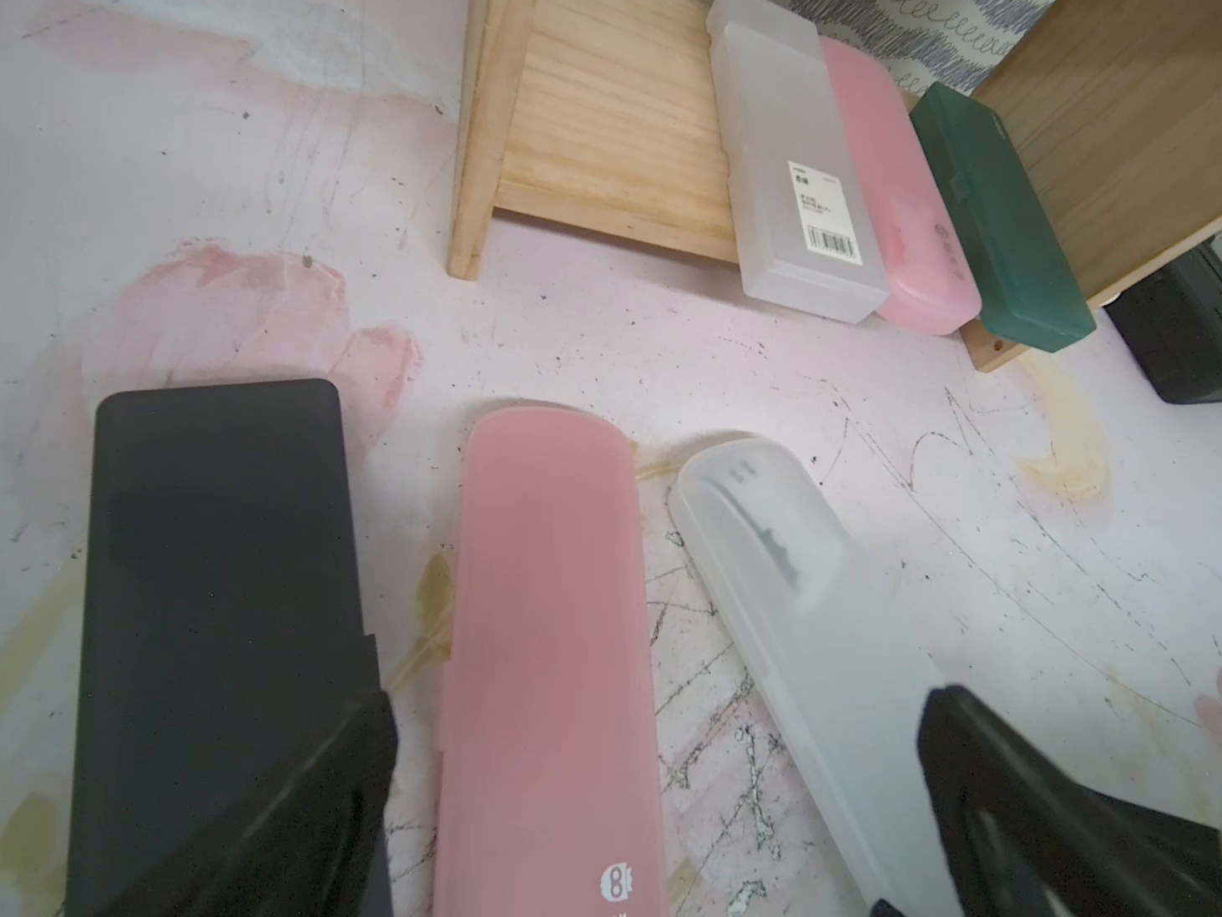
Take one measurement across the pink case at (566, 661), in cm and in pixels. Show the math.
True size ≈ 7.4 cm
Endpoints: (448, 661), (649, 661)
Apparent size = 649 − 448 = 201 px
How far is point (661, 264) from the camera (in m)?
0.348
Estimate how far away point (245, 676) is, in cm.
16.3
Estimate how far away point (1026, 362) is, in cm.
47.3
